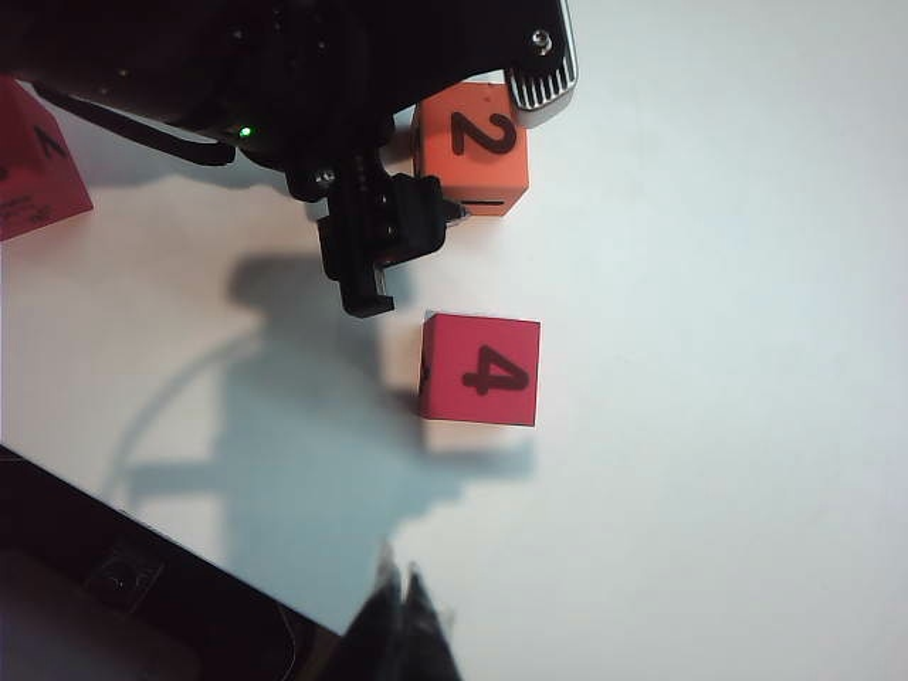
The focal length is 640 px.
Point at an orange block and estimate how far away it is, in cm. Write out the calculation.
Pixel: (471, 145)
Edges: (415, 151), (526, 147)
Apparent span = sqrt((526 - 415)**2 + (151 - 147)**2) = 111 px
Physical span ~ 5.3 cm
Depth = focal length * physical span / apparent span = 640 * 5.3 / 111 = 30.6 cm
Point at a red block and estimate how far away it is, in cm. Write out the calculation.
Pixel: (480, 361)
Edges: (476, 422), (483, 317)
Apparent span = sqrt((483 - 476)**2 + (422 - 317)**2) = 105 px
Physical span ~ 4.9 cm
Depth = focal length * physical span / apparent span = 640 * 4.9 / 105 = 29.9 cm
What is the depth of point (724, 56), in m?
0.392
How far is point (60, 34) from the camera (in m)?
0.138
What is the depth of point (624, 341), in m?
0.366
